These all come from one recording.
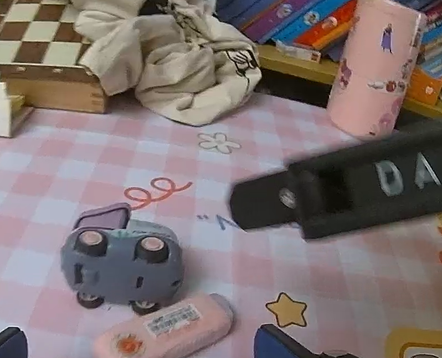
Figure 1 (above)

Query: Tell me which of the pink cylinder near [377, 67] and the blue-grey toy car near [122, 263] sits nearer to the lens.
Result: the blue-grey toy car
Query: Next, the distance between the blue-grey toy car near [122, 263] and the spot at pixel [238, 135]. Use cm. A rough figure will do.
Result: ~24 centimetres
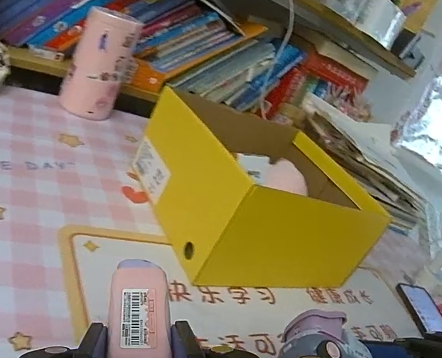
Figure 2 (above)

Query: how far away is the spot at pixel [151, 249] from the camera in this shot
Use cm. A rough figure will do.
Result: ~41 centimetres
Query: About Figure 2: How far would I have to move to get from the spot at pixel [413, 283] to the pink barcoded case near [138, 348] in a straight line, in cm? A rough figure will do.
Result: ~70 centimetres
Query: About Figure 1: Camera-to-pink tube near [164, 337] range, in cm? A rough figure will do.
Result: ~18 centimetres
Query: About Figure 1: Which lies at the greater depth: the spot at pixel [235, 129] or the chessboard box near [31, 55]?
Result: the spot at pixel [235, 129]
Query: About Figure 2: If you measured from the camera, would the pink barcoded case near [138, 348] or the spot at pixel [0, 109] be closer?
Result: the pink barcoded case near [138, 348]
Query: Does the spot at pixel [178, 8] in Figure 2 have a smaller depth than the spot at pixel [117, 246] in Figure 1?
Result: no
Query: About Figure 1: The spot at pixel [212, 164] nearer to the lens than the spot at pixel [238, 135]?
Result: yes
